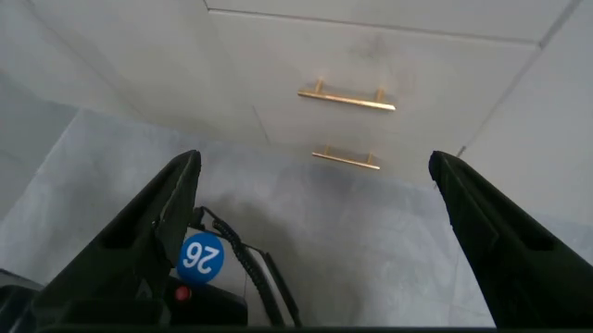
Q1. Between point (54, 177) and point (373, 72), which is at greater depth?
A1. point (54, 177)

Q2. Please estimate how far point (373, 72) lies from point (535, 138). In cm, please.
A2. about 27 cm

Q3. distance from camera to point (535, 138) (cm)?
A3. about 46 cm

Q4. What's the camera depth reading for point (369, 206) (cm)?
A4. about 78 cm

Q5. From the camera, how far is point (106, 122) (cm)?
A5. about 106 cm

Q6. Along the viewing direction, how far away is point (558, 143) (cm)?
A6. about 45 cm

Q7. the camera and point (327, 154) more than 56 cm apart? (yes/no)
A7. yes

